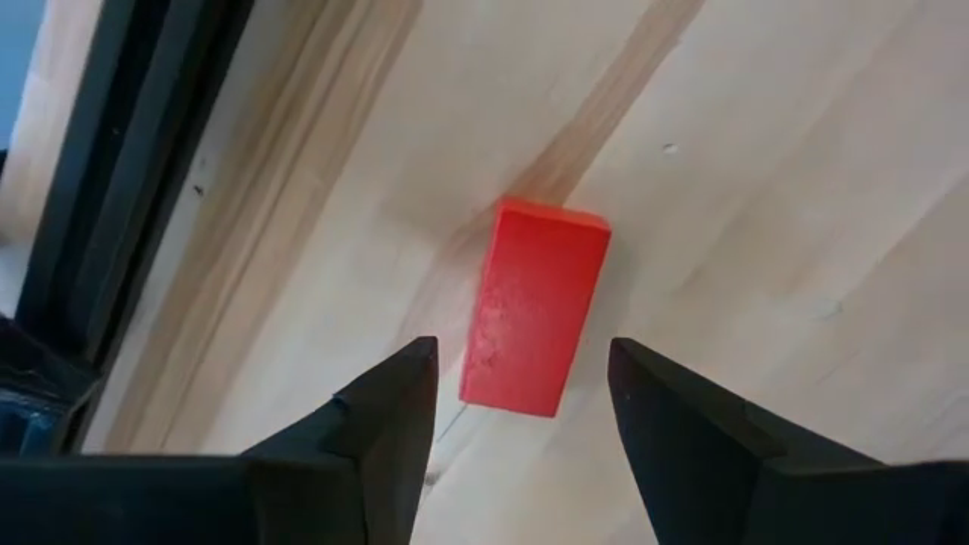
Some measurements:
For the red block seen at x=550, y=241, the width is 30mm.
The length of the red block seen at x=550, y=241 is about 60mm.
Measured from the camera, the red block seen at x=550, y=241 is 127mm away.
